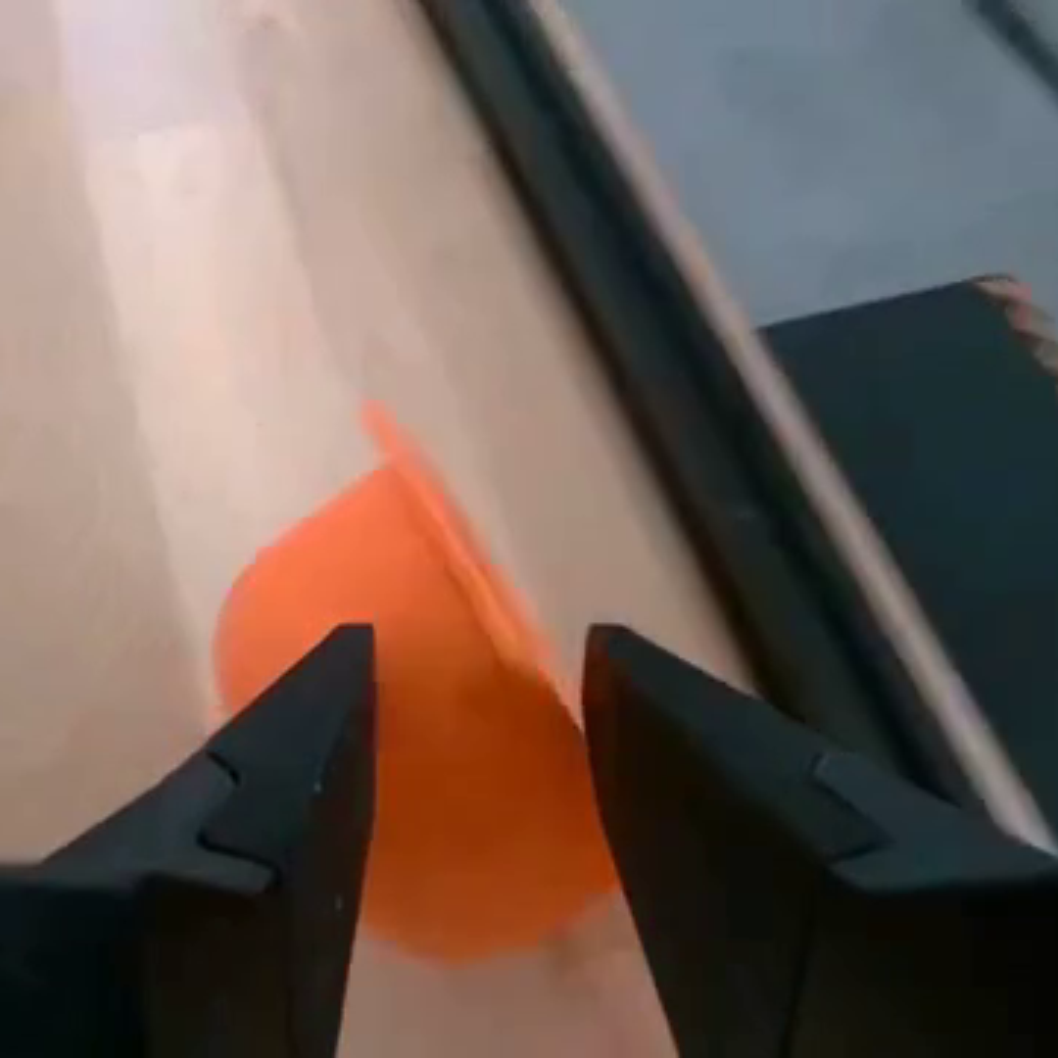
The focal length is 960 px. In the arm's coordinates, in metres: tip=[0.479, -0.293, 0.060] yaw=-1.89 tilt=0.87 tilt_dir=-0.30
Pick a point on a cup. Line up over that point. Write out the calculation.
Cup: at (427, 747)
Spot straight below the gripper: (484, 689)
Gap right in the picture ~ -0.007 m
Gap up in the picture ~ -0.007 m
Picture right, in the arm's axes = (cos(yaw), sin(yaw)) = (cos(-1.89), sin(-1.89)) = (-0.314, -0.949)
Picture up, in the arm's axes = (-sin(yaw), cos(yaw)) = (0.949, -0.314)
Move = gap right * picture right + gap up * picture up = -0.007 * (-0.314, -0.949) + (-0.007) * (0.949, -0.314) = (-0.004, 0.009) m
Goal = tip + move = (0.479, -0.293) + (-0.004, 0.009) = (0.475, -0.284) m
Distance to move = sqrt((-0.004)**2 + 0.009**2) = 0.010 m
Lined up to begin with (within 0.02 m)? 0.010 < 0.02, so yes
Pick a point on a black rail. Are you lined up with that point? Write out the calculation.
Black rail: at (636, 324)
Spot straight below the gripper: (484, 689)
Gap right in the picture ~ 0.037 m
Gap up in the picture ~ 0.094 m
Picture right, in the arm's axes = (cos(yaw), sin(yaw)) = (cos(-1.89), sin(-1.89)) = (-0.314, -0.949)
Picture up, in the arm's axes = (-sin(yaw), cos(yaw)) = (0.949, -0.314)
Move = gap right * picture right + gap up * picture up = 0.037 * (-0.314, -0.949) + 0.094 * (0.949, -0.314) = (0.078, -0.065) m
Goal = tip + move = (0.479, -0.293) + (0.078, -0.065) = (0.557, -0.358) m
Distance to move = sqrt(0.078**2 + (-0.065)**2) = 0.102 m
Lined up (within 0.02 m)? 0.102 >= 0.02, so no
